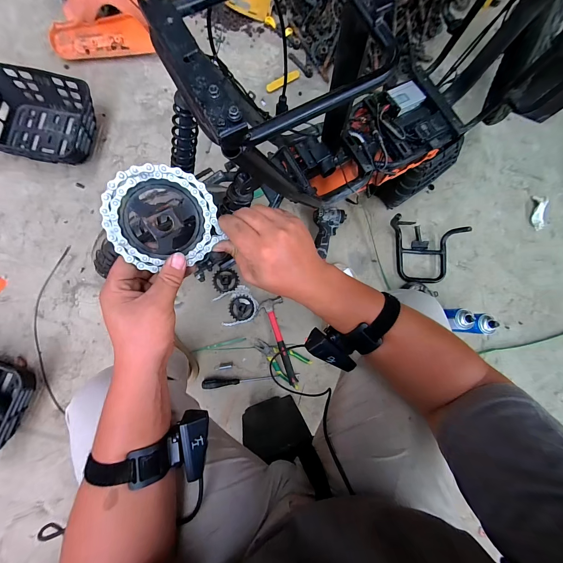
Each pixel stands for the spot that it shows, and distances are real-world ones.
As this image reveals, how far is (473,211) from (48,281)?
1.374 metres

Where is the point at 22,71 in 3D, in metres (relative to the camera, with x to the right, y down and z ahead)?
(-0.761, -0.616, 0.766)

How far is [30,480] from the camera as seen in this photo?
72.9 cm

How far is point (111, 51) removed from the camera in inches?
35.14

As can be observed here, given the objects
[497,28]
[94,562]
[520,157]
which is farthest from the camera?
[520,157]

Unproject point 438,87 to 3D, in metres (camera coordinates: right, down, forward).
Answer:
(0.402, -0.498, 0.678)

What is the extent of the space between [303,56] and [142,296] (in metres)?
1.091

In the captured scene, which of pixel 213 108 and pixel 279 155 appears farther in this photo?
pixel 279 155

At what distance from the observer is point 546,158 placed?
86.1 cm

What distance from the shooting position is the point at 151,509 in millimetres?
266

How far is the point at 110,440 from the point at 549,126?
1373mm

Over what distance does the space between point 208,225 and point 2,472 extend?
38.60 inches

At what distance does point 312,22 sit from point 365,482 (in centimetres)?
130.8

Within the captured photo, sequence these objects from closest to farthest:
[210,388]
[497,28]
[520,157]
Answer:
[497,28]
[210,388]
[520,157]

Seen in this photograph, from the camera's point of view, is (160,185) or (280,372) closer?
(160,185)

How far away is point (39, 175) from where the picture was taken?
0.806 metres

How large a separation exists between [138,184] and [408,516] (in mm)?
425

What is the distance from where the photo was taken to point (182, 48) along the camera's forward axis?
0.954ft

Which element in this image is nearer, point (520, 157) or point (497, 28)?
point (497, 28)

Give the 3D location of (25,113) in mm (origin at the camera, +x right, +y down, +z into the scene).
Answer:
(-808, -530, 823)

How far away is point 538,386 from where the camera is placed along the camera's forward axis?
35.44 inches

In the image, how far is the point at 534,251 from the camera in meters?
0.871

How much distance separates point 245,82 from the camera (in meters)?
0.941
